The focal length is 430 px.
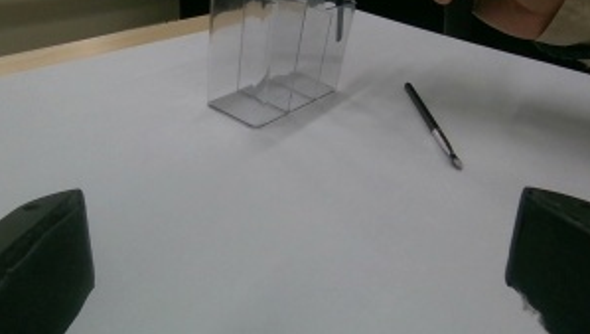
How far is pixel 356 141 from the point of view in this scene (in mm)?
352

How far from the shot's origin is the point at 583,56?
1.246ft

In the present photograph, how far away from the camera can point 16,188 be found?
0.24m

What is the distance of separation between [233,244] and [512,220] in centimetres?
18.5

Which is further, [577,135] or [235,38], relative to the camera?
[577,135]

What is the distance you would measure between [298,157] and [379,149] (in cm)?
7.1

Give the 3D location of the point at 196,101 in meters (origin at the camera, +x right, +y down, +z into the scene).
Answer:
(-0.086, -0.056, 0.365)

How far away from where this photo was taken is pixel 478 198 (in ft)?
1.02

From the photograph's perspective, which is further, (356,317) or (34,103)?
(34,103)

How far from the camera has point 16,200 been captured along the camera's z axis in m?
0.23

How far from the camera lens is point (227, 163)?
296mm

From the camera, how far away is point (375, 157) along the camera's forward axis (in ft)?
1.10

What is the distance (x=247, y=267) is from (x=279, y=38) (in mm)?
172

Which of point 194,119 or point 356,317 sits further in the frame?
point 194,119

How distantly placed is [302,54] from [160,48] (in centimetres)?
19.1

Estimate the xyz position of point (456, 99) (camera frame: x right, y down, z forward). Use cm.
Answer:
(16.5, -6.9, 45.8)

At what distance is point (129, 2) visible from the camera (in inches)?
66.15

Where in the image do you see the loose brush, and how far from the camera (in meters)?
(431, 123), 0.388 meters
